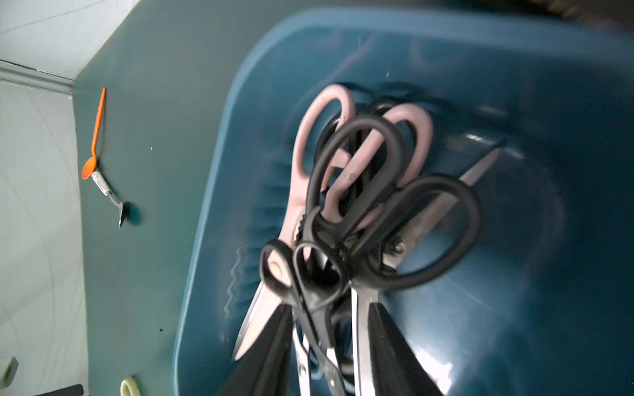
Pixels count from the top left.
To be in line with the dark blue storage box at pixel (212,205), the fingertips should slide 63 mm to the left.
In the gripper's forward direction, the gap from the tips to the dark blue storage box at pixel (212,205) measures 49 mm.
The gripper's vertical error to the dark blue storage box at pixel (212,205), expressed in its own frame, is 25 mm up.
